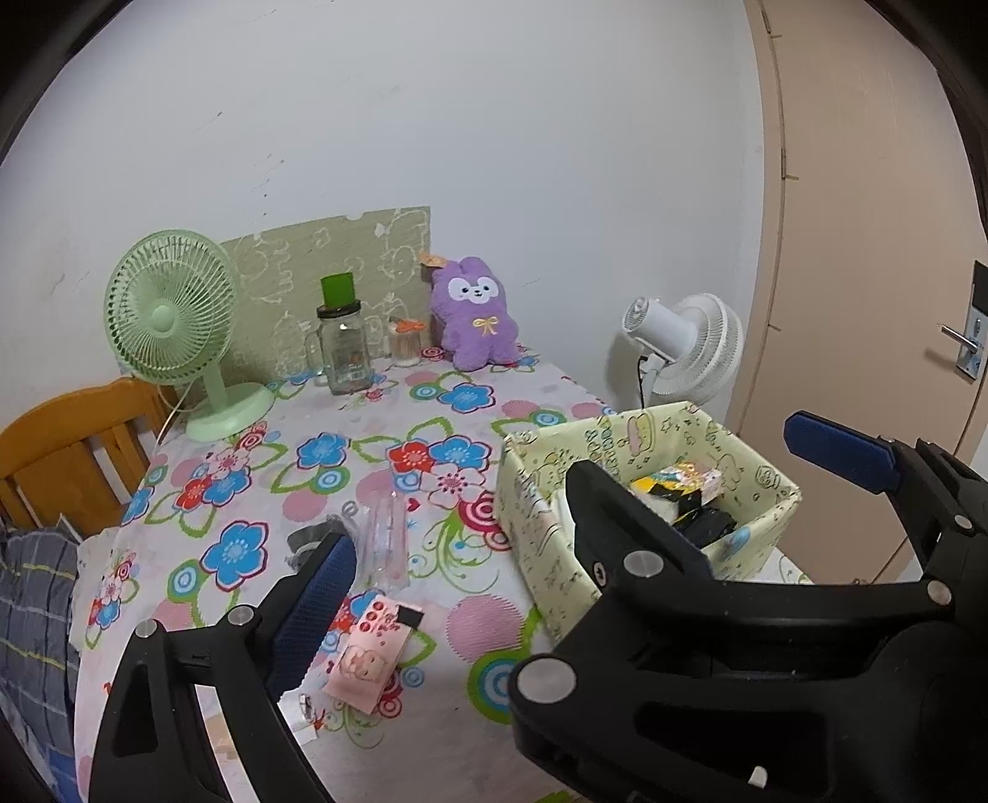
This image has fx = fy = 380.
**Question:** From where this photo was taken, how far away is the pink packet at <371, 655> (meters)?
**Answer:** It's roughly 0.219 meters from the lens.

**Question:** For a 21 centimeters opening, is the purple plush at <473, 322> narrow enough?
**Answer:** yep

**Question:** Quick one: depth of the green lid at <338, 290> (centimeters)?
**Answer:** Maybe 50.1 centimeters.

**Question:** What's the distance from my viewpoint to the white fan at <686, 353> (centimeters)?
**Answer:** It's about 75.7 centimeters away.

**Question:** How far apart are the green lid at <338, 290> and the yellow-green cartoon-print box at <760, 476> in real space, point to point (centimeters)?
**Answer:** Around 56.9 centimeters.

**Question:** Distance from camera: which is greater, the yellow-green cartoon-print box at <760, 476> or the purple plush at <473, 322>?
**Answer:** The farther one is the purple plush.

